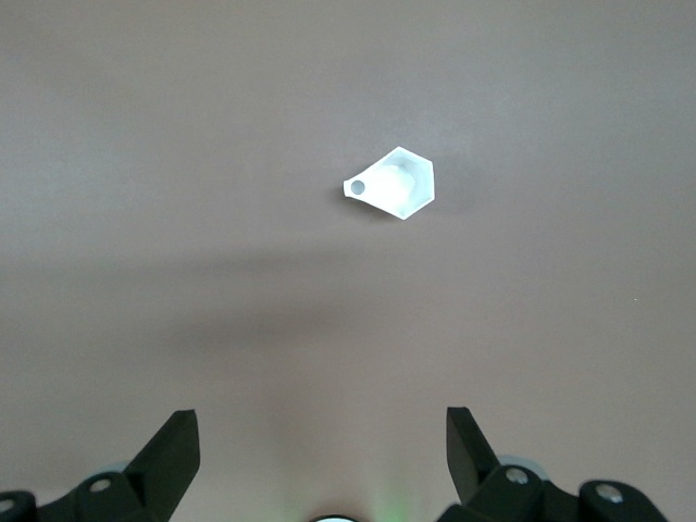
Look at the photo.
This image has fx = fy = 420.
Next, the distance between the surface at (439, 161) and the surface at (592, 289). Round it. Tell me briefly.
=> The surface at (439, 161) and the surface at (592, 289) are 30 cm apart.
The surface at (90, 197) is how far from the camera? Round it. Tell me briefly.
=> The camera is separated from the surface at (90, 197) by 62 cm.
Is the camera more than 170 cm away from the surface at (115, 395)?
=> nope
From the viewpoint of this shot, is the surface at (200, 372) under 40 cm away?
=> nope
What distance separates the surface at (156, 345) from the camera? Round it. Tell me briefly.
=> Seen from the camera, the surface at (156, 345) lies at a depth of 66 cm.
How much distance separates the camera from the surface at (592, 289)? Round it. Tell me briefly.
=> Measured from the camera, the surface at (592, 289) is 63 cm away.
